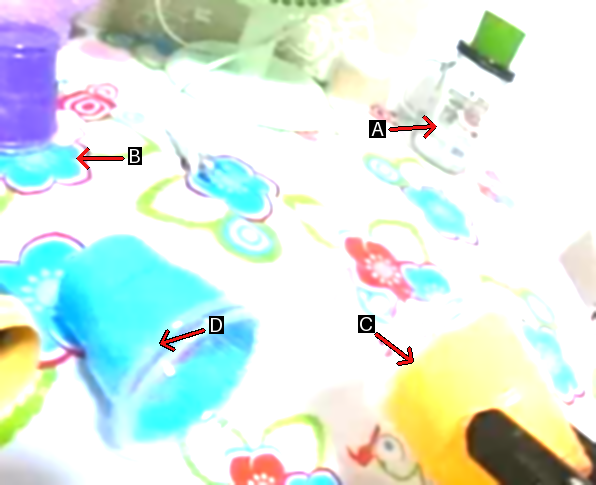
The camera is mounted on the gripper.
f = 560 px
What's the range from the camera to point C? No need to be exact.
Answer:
207 millimeters
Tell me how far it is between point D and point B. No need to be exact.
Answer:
224 millimeters
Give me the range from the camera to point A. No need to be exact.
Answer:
594 millimeters
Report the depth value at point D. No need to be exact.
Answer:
182 millimeters
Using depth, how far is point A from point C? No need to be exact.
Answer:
438 millimeters
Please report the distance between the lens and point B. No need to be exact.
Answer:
358 millimeters
